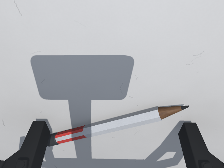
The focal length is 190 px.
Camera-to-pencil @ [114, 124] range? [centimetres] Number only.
13.1

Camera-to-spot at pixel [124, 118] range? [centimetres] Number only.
12.9

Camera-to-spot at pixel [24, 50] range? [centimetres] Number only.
9.4

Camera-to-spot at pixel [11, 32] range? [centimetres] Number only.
8.7

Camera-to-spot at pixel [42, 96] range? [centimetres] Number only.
12.2

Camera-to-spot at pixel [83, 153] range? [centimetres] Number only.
18.7

